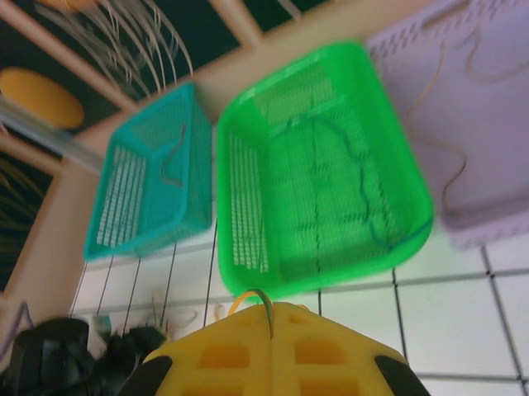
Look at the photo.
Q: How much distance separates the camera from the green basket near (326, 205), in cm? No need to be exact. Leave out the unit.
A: 50
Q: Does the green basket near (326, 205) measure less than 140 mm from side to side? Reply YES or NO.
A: NO
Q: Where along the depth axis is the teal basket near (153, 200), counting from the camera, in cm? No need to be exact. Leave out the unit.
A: 74
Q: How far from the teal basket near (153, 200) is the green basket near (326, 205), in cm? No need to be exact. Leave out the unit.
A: 43
